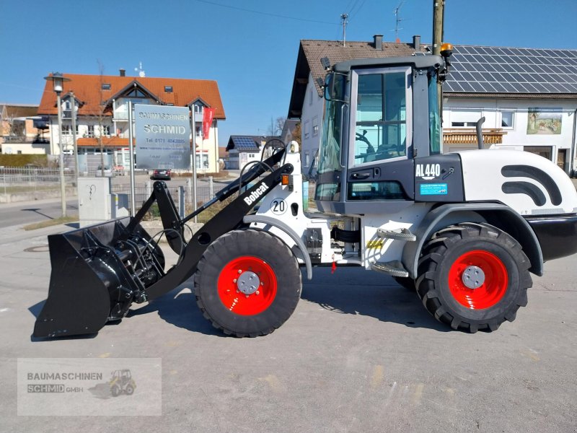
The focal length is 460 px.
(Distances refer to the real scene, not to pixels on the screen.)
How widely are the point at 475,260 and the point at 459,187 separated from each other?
2.53 ft

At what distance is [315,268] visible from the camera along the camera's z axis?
25.3 ft

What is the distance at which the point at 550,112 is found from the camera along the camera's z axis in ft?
81.3

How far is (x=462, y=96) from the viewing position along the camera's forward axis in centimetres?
2288

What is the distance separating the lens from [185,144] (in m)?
10.9

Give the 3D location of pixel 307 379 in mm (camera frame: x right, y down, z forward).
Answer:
(154, 1313, 3678)

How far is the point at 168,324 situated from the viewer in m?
4.96

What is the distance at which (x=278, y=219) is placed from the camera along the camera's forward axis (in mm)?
4938

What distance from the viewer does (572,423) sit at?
3.02 meters

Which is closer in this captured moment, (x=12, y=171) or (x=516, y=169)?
(x=516, y=169)

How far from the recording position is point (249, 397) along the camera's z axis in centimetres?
340

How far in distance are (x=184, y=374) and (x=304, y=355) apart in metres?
1.07

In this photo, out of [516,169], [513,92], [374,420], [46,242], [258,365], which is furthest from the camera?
[513,92]

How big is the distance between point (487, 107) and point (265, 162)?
2202 cm

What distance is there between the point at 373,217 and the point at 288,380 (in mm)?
1991

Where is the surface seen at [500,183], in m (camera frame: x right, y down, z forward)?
(2.20, -0.34, 4.72)

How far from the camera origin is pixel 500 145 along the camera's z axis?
24.2m

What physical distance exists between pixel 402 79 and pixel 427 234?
1.60 metres

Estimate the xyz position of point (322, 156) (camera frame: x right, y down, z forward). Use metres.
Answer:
(0.40, -0.71, 5.36)

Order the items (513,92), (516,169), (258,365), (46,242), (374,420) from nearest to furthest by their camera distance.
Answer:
(374,420)
(258,365)
(516,169)
(46,242)
(513,92)

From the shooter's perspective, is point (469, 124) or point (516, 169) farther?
point (469, 124)

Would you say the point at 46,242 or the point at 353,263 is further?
the point at 46,242

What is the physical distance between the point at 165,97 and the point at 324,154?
154 ft
